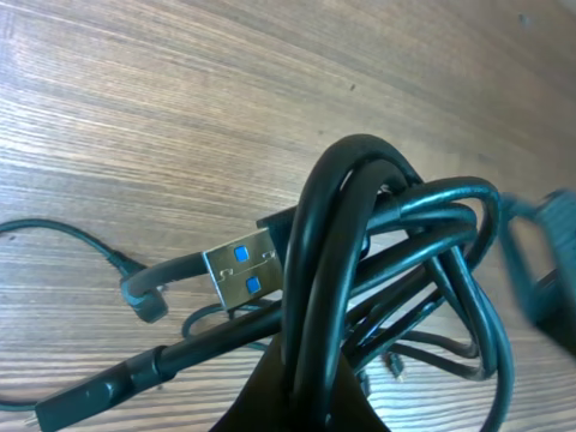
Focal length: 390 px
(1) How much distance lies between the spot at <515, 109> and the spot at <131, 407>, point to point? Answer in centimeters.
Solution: 56.2 cm
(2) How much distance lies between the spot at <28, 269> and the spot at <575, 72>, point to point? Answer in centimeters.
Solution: 75.6 cm
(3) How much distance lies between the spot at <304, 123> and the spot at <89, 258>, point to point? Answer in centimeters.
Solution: 21.2 cm
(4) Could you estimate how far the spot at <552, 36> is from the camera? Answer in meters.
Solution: 0.566 m
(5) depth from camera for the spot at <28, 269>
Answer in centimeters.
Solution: 26.6 cm
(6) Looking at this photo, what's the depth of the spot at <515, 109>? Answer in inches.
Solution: 20.3 in
